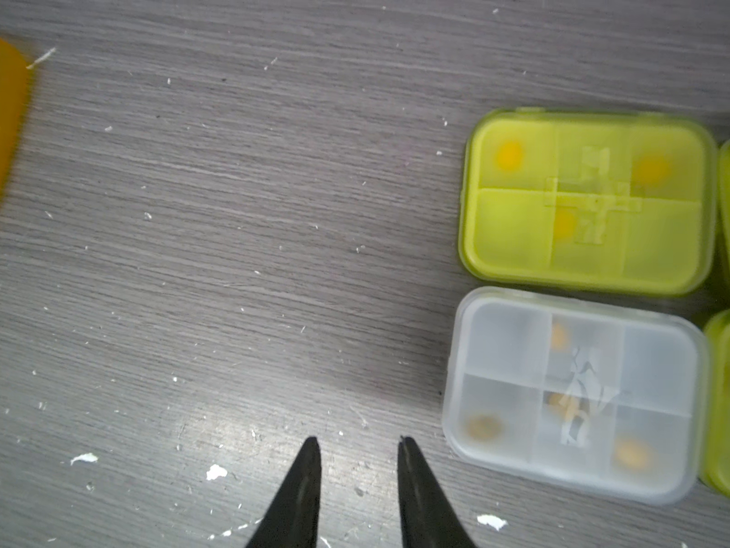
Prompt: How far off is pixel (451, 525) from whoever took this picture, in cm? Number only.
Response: 6.1

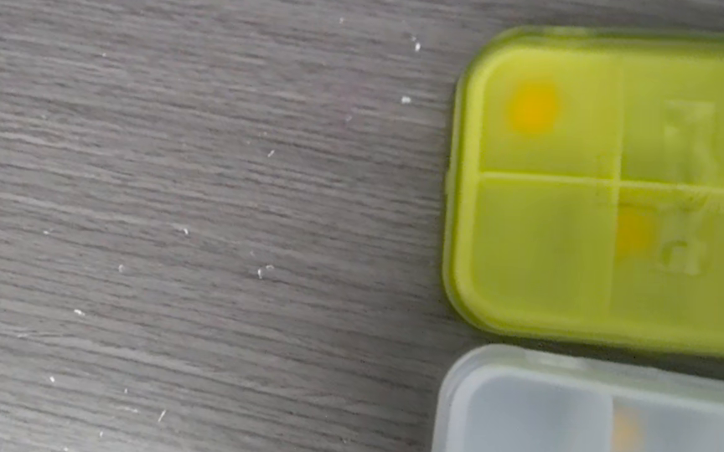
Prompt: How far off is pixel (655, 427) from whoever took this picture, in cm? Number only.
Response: 13.6

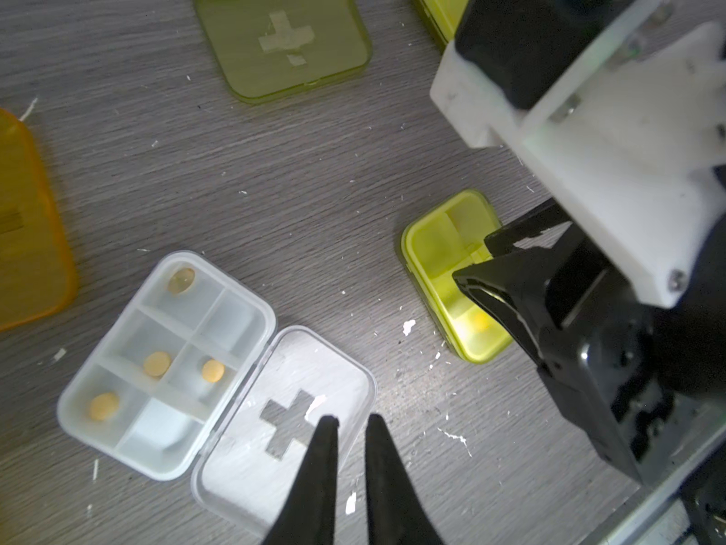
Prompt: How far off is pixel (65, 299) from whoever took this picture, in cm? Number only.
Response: 14.3

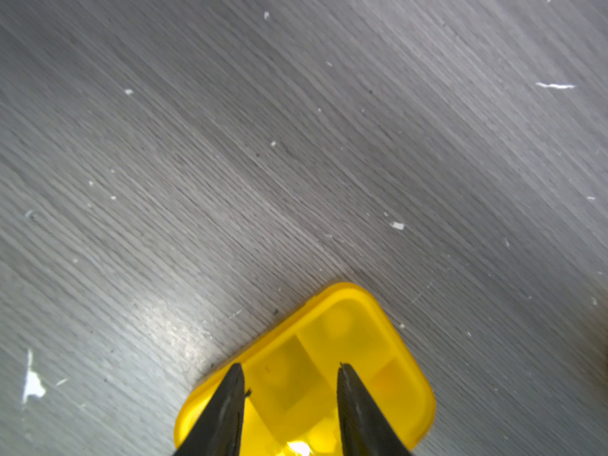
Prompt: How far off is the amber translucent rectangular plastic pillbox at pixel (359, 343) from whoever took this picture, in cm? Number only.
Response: 10.8

